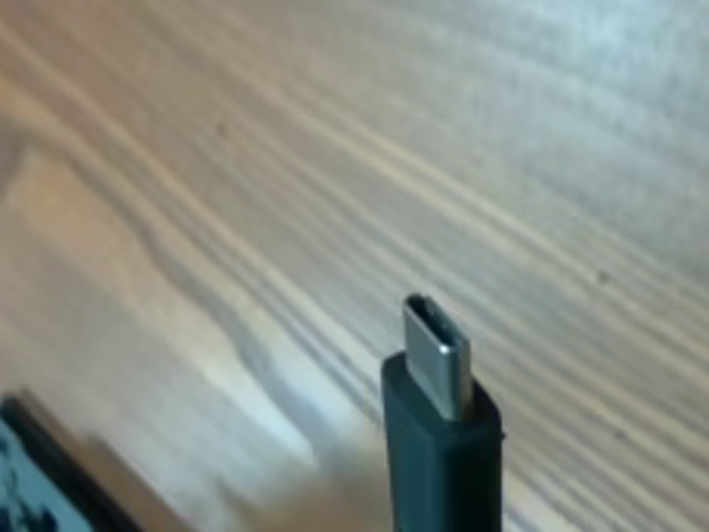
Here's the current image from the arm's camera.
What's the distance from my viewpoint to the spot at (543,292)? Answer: About 35.3 centimeters
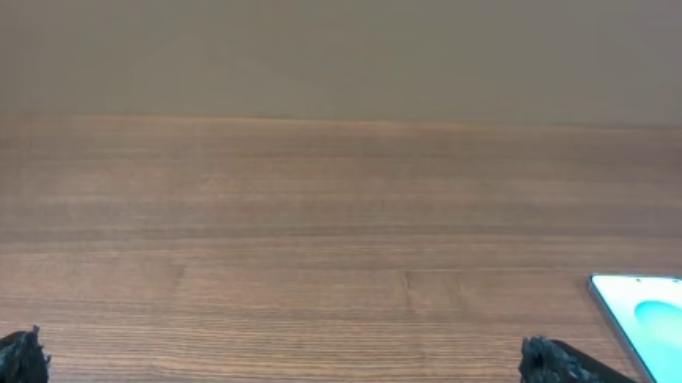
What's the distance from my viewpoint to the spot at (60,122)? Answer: About 59.1 centimeters
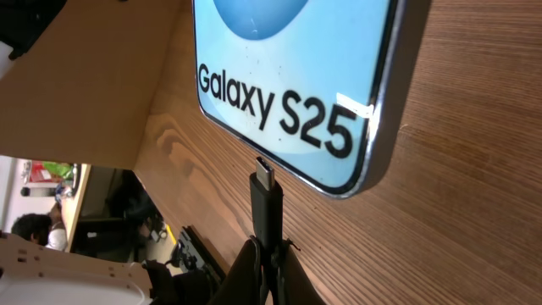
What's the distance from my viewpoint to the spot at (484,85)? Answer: About 26.6 centimeters
